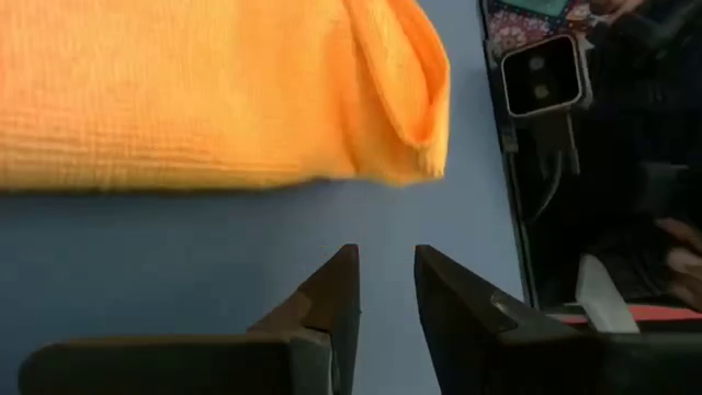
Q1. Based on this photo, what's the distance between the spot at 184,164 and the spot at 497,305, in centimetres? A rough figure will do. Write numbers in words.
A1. nine centimetres

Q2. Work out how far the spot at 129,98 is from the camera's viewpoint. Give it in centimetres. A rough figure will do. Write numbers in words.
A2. nine centimetres

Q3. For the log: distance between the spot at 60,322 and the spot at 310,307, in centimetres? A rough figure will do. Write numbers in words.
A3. six centimetres

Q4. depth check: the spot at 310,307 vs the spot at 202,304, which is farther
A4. the spot at 202,304

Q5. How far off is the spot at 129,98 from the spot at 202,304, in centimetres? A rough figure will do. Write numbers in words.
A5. six centimetres

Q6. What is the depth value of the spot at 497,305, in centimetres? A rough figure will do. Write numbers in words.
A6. seven centimetres

